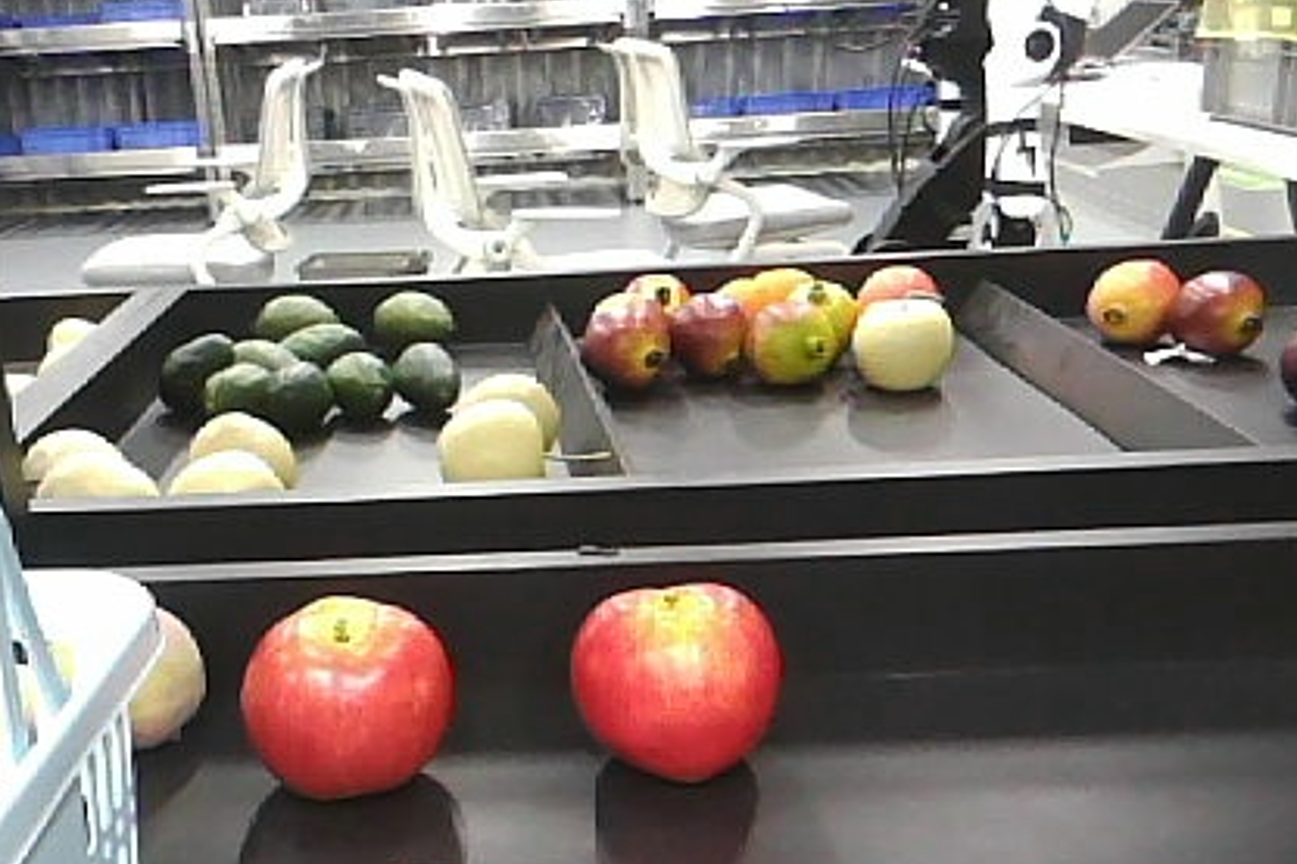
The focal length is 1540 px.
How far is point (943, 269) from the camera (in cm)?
151.1
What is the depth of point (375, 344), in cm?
152.7
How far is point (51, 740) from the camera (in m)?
0.456
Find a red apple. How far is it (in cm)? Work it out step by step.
Position in the image: (344, 700)
Endpoints: (241, 697), (453, 697)
Apparent size = 453 − 241 = 212 px
Real size ≈ 9.7 cm
Depth = focal length × real size ÷ apparent size = 1540 × 9.7 ÷ 212 = 70.5 cm
